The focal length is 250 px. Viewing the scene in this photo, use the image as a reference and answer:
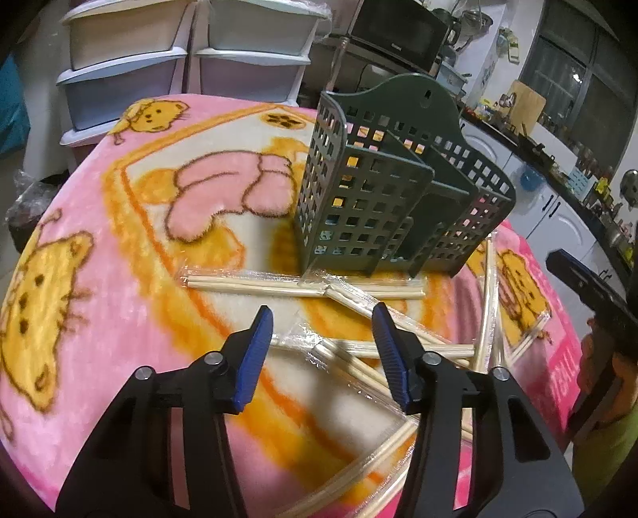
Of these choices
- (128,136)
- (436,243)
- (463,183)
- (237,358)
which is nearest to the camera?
(237,358)

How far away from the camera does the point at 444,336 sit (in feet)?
0.600

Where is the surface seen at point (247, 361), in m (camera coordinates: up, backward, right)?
(-0.038, -0.080, -0.026)

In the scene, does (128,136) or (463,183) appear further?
(128,136)

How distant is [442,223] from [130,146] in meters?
0.394

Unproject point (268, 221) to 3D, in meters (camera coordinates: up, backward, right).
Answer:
(0.030, -0.218, -0.045)

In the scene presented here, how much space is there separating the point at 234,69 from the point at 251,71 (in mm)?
50

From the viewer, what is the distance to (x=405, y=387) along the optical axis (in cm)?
6.7

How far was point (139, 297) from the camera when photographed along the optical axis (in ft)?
0.441

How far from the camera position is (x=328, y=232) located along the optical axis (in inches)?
6.74

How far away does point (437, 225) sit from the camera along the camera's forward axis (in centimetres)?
18.0

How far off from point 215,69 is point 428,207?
24.46 inches

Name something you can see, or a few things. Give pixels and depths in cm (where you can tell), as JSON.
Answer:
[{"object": "pink blanket", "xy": [99, 303]}, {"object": "dark green perforated utensil holder", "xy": [392, 191], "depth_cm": 14.7}]

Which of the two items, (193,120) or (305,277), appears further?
(193,120)

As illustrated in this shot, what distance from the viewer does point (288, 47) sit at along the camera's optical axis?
1.620ft

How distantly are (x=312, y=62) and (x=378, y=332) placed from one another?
1203 mm

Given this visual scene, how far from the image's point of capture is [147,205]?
189mm

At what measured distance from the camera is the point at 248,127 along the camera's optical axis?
35.7 cm
